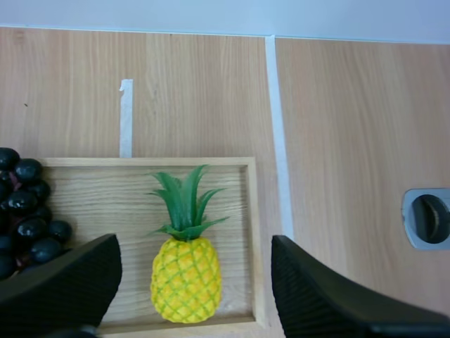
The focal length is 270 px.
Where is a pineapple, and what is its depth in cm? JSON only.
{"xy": [186, 279], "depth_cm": 20.6}
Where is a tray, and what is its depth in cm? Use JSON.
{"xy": [99, 193], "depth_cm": 26.4}
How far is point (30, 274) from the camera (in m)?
0.076
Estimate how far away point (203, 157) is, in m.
0.292
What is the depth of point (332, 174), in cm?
30.6
